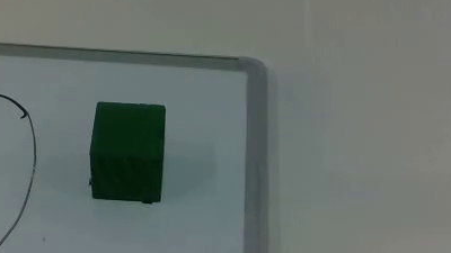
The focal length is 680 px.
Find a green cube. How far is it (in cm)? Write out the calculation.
Location: (127, 138)
Opposite edges: (124, 200), (129, 104)
Span in the image = sqrt((129 - 124)^2 + (200 - 104)^2) = 96 px
True span: about 6.8 cm
Distance from the camera = focal length * true span / span in the image = 680 * 6.8 / 96 = 48.2 cm
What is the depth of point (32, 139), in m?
0.529
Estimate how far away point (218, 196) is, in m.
0.491
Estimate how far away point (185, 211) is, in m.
0.480
